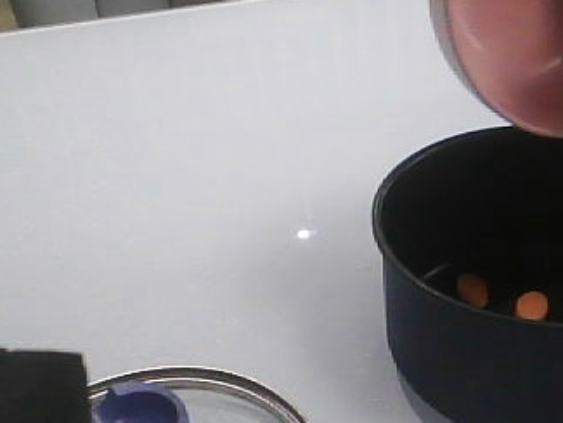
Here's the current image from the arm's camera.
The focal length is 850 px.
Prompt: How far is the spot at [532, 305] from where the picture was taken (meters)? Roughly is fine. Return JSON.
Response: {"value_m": 0.48}

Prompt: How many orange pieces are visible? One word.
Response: Two

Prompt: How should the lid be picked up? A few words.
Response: Gently, by its knob.

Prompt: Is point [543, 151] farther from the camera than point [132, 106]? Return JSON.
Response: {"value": false}

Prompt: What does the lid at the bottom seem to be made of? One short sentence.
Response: It seems to be clear glass with a metal rim.

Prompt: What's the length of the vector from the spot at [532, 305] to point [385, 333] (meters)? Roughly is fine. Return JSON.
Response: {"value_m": 0.09}

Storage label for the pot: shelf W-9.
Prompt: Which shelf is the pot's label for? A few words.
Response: Shelf W-9

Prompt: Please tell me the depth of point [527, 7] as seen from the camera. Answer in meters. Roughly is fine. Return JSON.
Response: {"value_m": 0.37}

